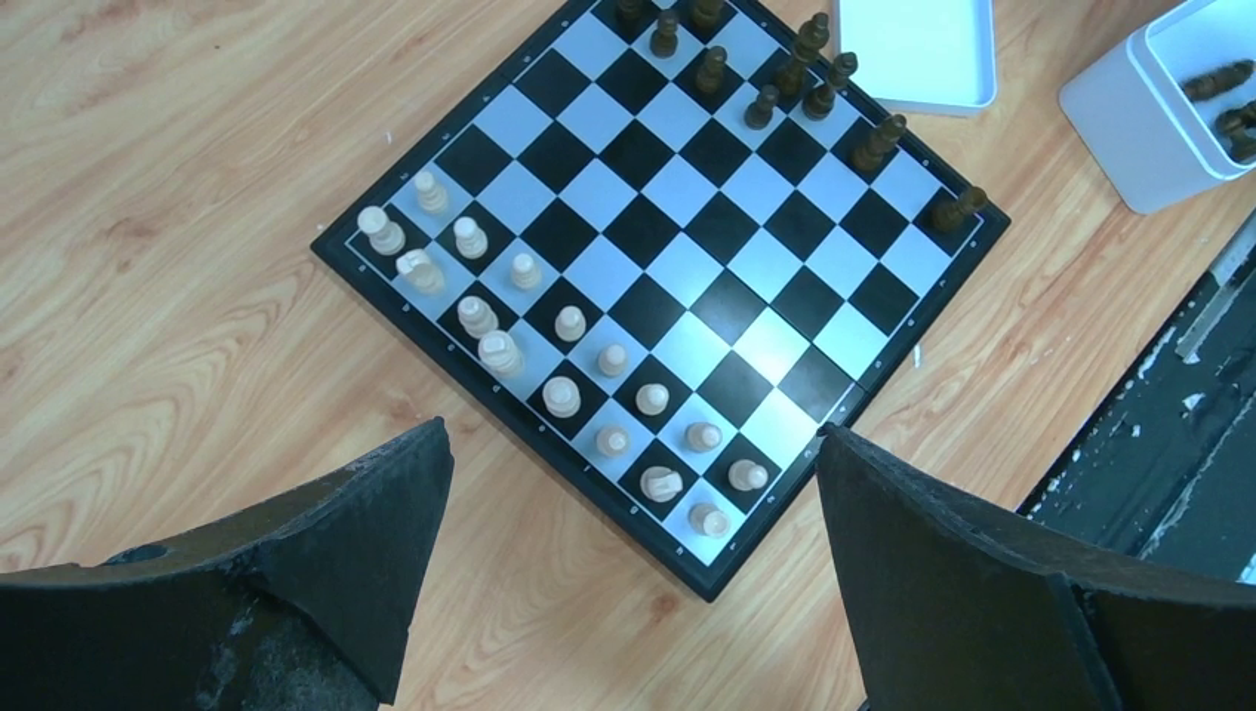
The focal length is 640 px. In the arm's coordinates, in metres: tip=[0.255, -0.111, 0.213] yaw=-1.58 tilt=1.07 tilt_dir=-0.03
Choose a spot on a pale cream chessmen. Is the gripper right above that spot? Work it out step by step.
Pale cream chessmen: pixel (376, 225)
Spot straight below the gripper: (616, 457)
Error right in the picture ≈ -0.117 m
Error up in the picture ≈ 0.109 m
Picture right, in the arm's axes = (cos(yaw), sin(yaw)) = (cos(-1.58), sin(-1.58)) = (-0.009, -1.000)
Picture up, in the arm's axes = (-sin(yaw), cos(yaw)) = (1.000, -0.009)
Move = error right × picture right + error up × picture up = -0.117 × (-0.009, -1.000) + 0.109 × (1.000, -0.009) = (0.110, 0.116) m
New position = tip + move = (0.255, -0.111) + (0.110, 0.116) = (0.365, 0.005) m
Distance to move = √(0.110² + 0.116²) = 0.160 m
Lined up (within 0.02 m)? 0.160 ≥ 0.02, so no
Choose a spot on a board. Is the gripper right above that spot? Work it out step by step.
Board: pixel (747, 259)
Spot straight below the gripper: (616, 457)
Error right in the picture ≈ 0.072 m
Error up in the picture ≈ 0.112 m
Picture right, in the arm's axes = (cos(yaw), sin(yaw)) = (cos(-1.58), sin(-1.58)) = (-0.009, -1.000)
Picture up, in the arm's axes = (-sin(yaw), cos(yaw)) = (1.000, -0.009)
Move = error right × picture right + error up × picture up = 0.072 × (-0.009, -1.000) + 0.112 × (1.000, -0.009) = (0.111, -0.073) m
New position = tip + move = (0.255, -0.111) + (0.111, -0.073) = (0.366, -0.184) m
Distance to move = √(0.111² + (-0.073)²) = 0.133 m
Lined up (within 0.02 m)? 0.133 ≥ 0.02, so no
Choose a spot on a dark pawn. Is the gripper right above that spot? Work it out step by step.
Dark pawn: pixel (760, 107)
Spot straight below the gripper: (616, 457)
Error right in the picture ≈ 0.076 m
Error up in the picture ≈ 0.193 m
Picture right, in the arm's axes = (cos(yaw), sin(yaw)) = (cos(-1.58), sin(-1.58)) = (-0.009, -1.000)
Picture up, in the arm's axes = (-sin(yaw), cos(yaw)) = (1.000, -0.009)
Move = error right × picture right + error up × picture up = 0.076 × (-0.009, -1.000) + 0.193 × (1.000, -0.009) = (0.192, -0.078) m
New position = tip + move = (0.255, -0.111) + (0.192, -0.078) = (0.447, -0.189) m
Distance to move = √(0.192² + (-0.078)²) = 0.207 m
Lined up (within 0.02 m)? 0.207 ≥ 0.02, so no
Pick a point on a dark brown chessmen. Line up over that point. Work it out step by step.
Dark brown chessmen: pixel (879, 144)
Spot straight below the gripper: (616, 457)
Error right in the picture ≈ 0.140 m
Error up in the picture ≈ 0.171 m
Picture right, in the arm's axes = (cos(yaw), sin(yaw)) = (cos(-1.58), sin(-1.58)) = (-0.009, -1.000)
Picture up, in the arm's axes = (-sin(yaw), cos(yaw)) = (1.000, -0.009)
Move = error right × picture right + error up × picture up = 0.140 × (-0.009, -1.000) + 0.171 × (1.000, -0.009) = (0.170, -0.142) m
New position = tip + move = (0.255, -0.111) + (0.170, -0.142) = (0.425, -0.253) m
Distance to move = √(0.170² + (-0.142)²) = 0.222 m
Lined up already (within 0.02 m)? 0.222 ≥ 0.02, so no
